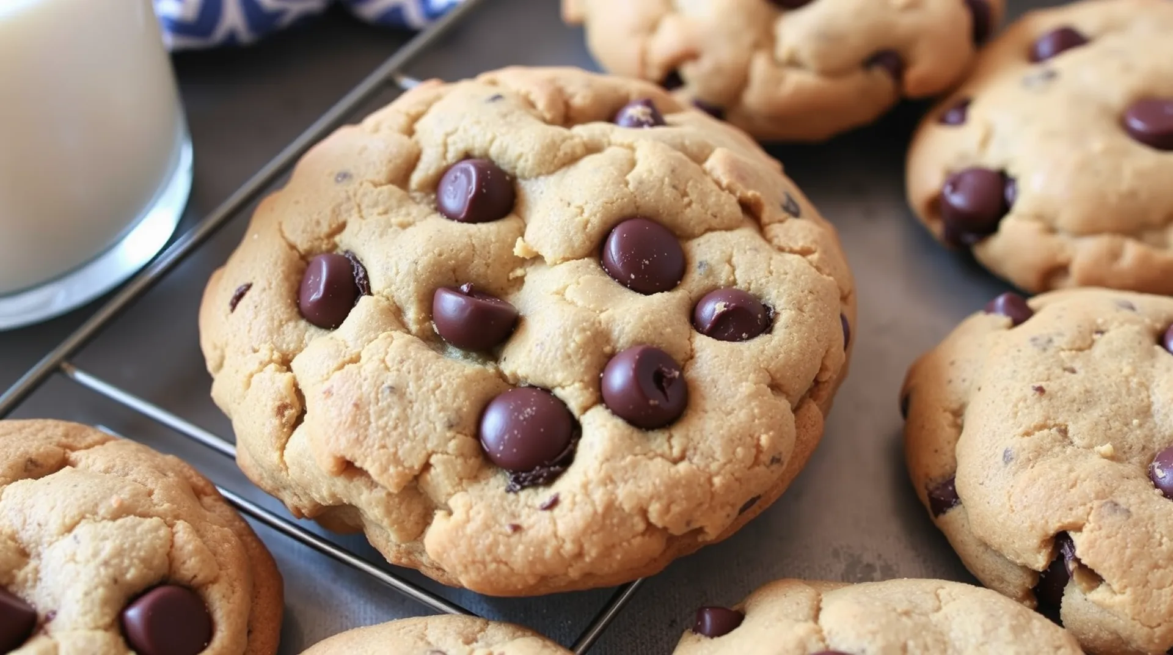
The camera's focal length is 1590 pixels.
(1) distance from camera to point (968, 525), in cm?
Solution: Estimated at 19.5 centimeters.
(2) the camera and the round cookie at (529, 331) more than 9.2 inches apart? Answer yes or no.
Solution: No.
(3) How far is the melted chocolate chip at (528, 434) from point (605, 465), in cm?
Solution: About 0.9 centimeters apart.
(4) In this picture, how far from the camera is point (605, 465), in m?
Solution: Its depth is about 0.176 meters.
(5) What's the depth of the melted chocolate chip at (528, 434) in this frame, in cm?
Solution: Around 17.7 centimeters.
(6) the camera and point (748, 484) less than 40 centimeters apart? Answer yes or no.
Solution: Yes.
